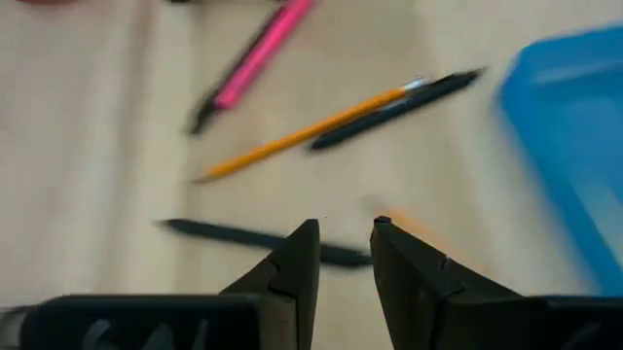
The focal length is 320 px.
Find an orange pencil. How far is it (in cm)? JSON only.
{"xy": [235, 164], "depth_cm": 22.2}
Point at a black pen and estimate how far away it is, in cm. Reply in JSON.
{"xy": [458, 81], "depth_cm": 23.3}
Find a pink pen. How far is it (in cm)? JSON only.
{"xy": [263, 57], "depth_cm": 25.3}
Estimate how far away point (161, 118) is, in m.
0.246
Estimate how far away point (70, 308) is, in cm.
3.5
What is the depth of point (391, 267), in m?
0.084
